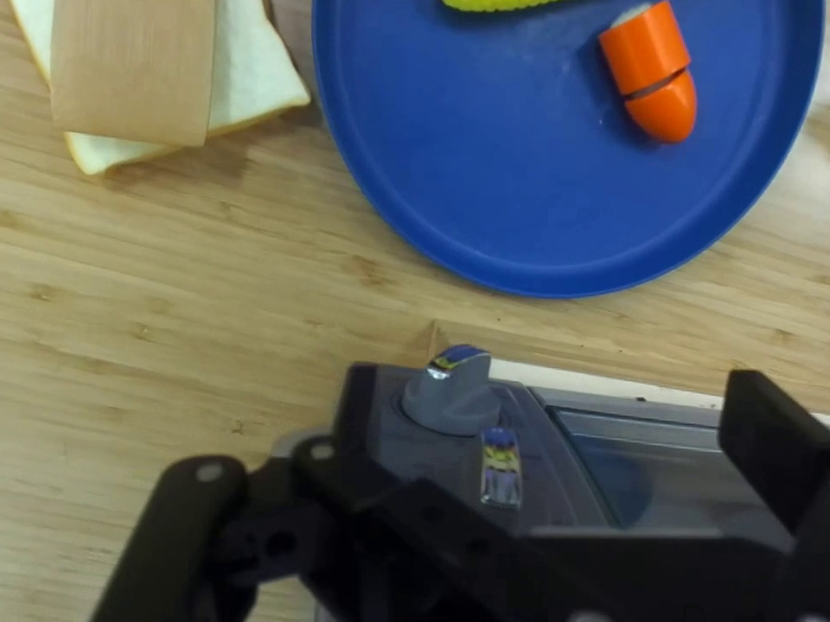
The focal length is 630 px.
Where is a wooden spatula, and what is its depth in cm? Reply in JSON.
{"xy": [131, 61], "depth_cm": 25.4}
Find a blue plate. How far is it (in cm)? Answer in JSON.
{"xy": [512, 174], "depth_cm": 32.0}
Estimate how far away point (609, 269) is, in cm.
33.4
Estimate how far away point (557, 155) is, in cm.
32.1
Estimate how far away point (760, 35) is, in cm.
32.0
